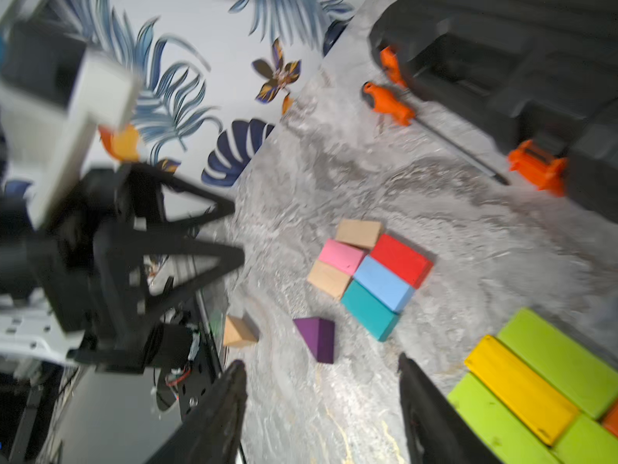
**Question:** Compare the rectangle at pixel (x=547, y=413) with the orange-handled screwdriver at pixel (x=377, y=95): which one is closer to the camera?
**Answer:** rectangle

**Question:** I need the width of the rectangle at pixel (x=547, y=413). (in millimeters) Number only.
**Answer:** 28

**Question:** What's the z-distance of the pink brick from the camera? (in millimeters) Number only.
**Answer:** 315

